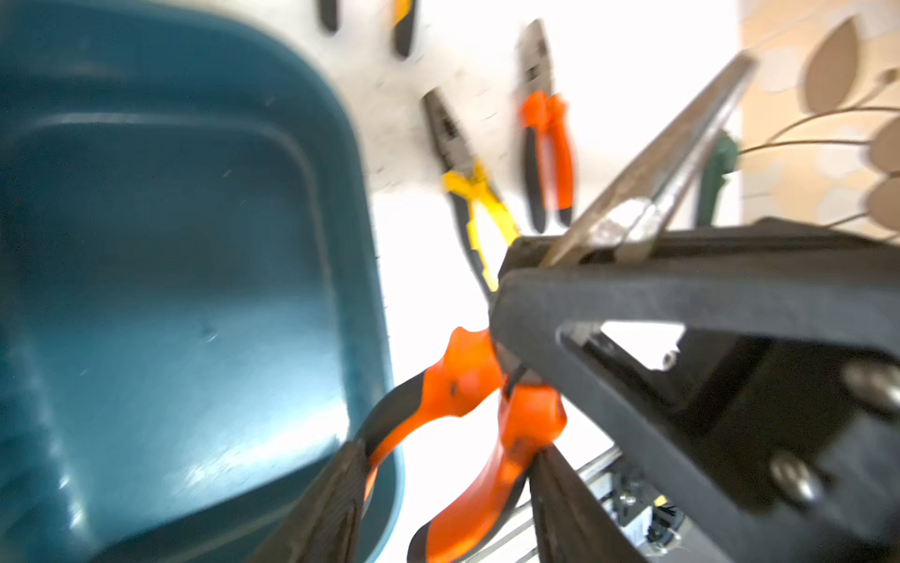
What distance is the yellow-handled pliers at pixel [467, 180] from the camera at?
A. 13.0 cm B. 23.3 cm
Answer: B.
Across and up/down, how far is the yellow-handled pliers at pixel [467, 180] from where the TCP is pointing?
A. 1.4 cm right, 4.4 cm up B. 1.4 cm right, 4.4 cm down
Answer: A.
